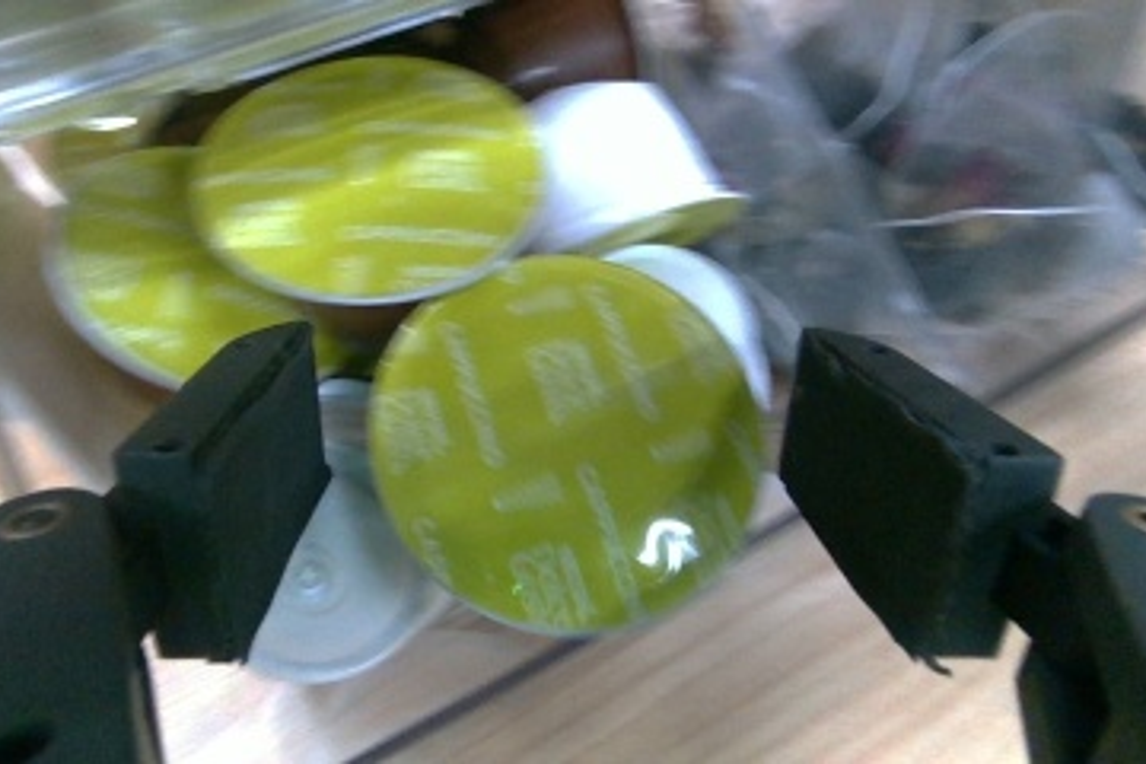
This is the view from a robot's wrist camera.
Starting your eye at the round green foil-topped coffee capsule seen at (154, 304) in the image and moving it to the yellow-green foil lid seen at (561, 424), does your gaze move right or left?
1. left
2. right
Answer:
2
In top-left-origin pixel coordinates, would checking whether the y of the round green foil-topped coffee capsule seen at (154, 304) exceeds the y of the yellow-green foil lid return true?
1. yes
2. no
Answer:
2
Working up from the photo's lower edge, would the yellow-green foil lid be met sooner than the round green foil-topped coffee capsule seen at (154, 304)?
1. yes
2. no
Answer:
1
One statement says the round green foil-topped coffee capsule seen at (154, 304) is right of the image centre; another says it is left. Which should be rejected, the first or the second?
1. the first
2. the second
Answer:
1
